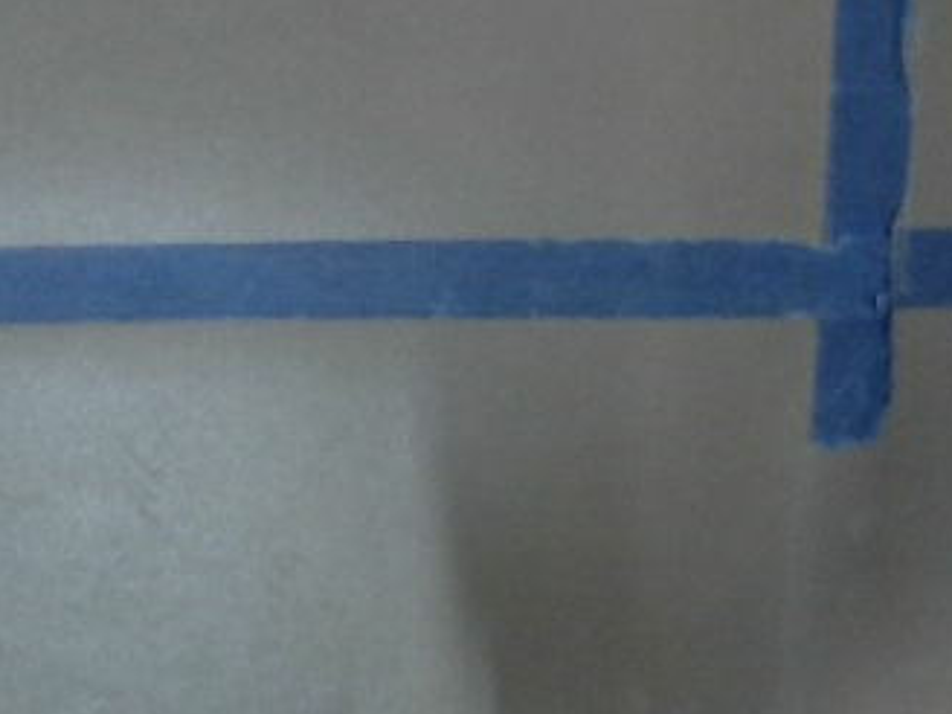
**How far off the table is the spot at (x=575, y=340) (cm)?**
0.0 cm

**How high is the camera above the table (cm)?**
17.3 cm

